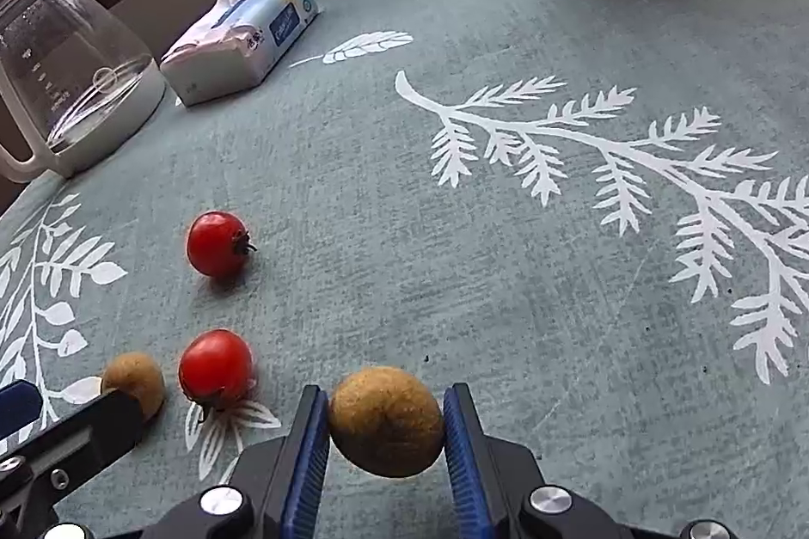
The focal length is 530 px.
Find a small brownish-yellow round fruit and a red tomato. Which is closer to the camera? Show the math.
Small brownish-yellow round fruit: at (383, 413), depth ≈ 11.1 cm
Red tomato: at (216, 243), depth ≈ 22.2 cm
Depths: 11.1 < 22.2
Closer: small brownish-yellow round fruit
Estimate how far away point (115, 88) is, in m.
0.45
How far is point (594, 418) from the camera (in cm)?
12.7
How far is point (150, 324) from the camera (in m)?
0.23
